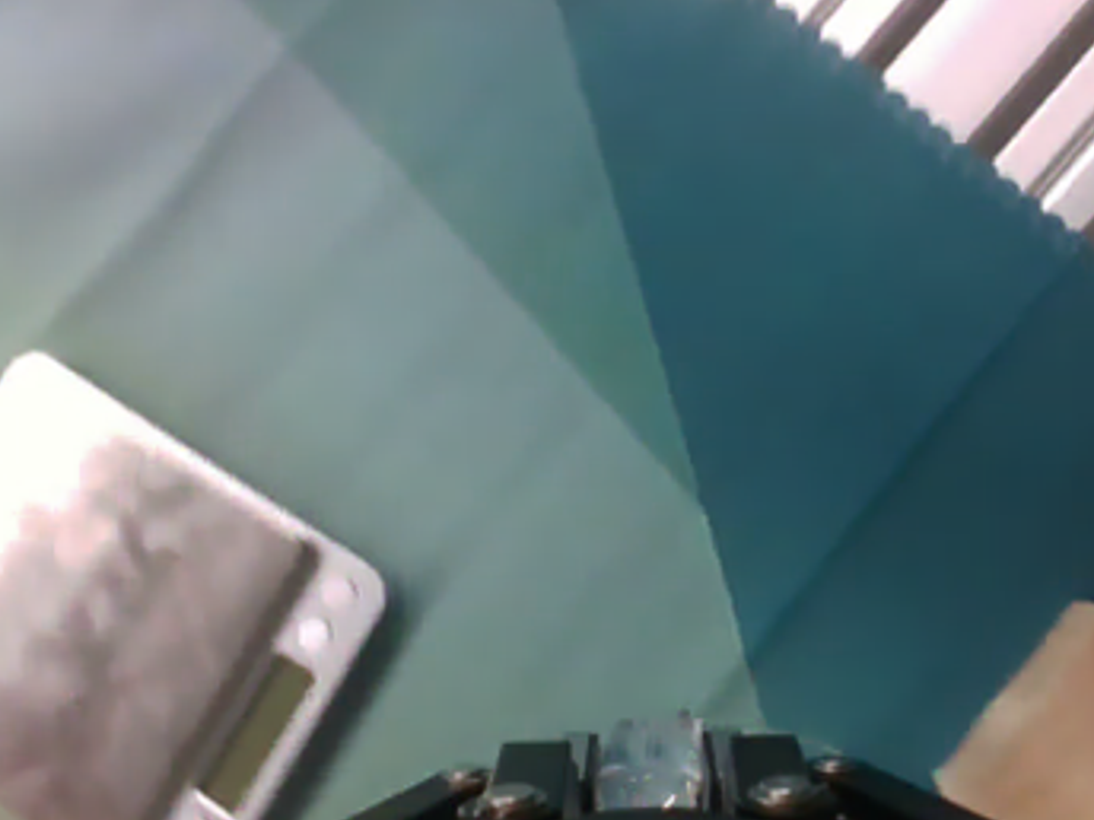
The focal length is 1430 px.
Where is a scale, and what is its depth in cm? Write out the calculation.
Location: (109, 630)
Edges: (0, 802), (215, 469)
Size in the image = sqrt((215 - 0)**2 + (802 - 469)**2) = 396 px
Real size ~ 10.5 cm
Depth = focal length * real size / size in the image = 1430 * 10.5 / 396 = 37.9 cm
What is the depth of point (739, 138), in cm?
40.2
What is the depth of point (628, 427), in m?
0.395
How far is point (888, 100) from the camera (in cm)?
39.8
